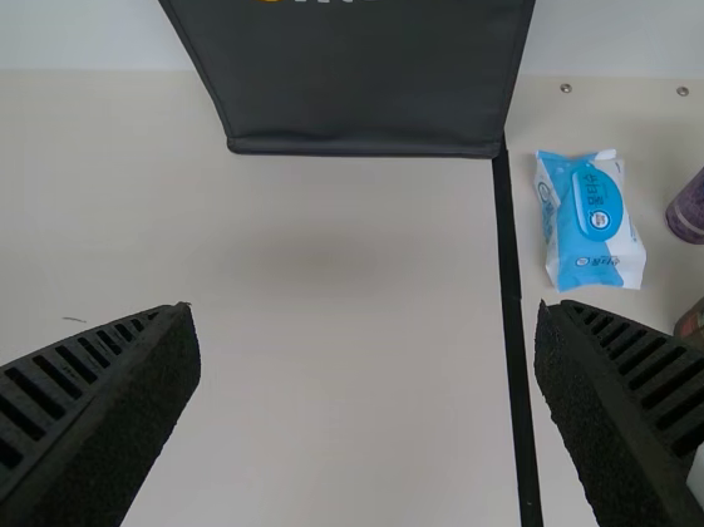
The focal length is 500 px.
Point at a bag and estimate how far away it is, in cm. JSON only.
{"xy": [310, 68], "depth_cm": 43.9}
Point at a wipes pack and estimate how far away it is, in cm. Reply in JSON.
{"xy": [595, 247], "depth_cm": 43.9}
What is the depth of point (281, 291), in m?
0.472
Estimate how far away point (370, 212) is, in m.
0.510
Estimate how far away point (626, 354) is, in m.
0.091
